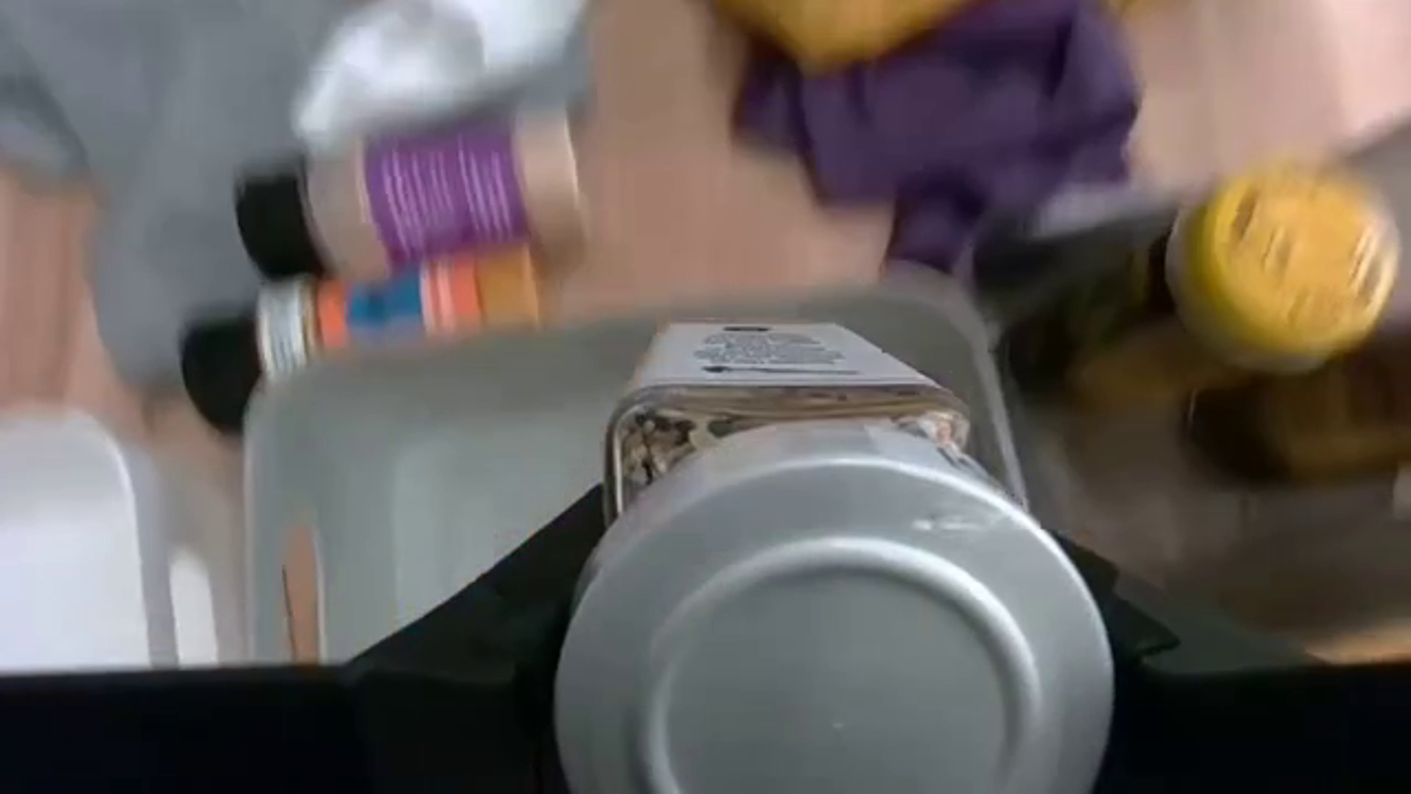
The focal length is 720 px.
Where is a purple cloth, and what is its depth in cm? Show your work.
Location: (982, 117)
Opposite edges: (808, 169), (1135, 95)
Size in the image = √((1135 − 808)² + (169 − 95)²) = 335 px
Actual size ≈ 11.9 cm
Distance from the camera = focal length × actual size ÷ size in the image = 720 × 11.9 ÷ 335 = 25.6 cm
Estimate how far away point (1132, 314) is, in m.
0.207
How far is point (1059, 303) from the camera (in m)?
0.245
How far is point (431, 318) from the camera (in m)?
0.226
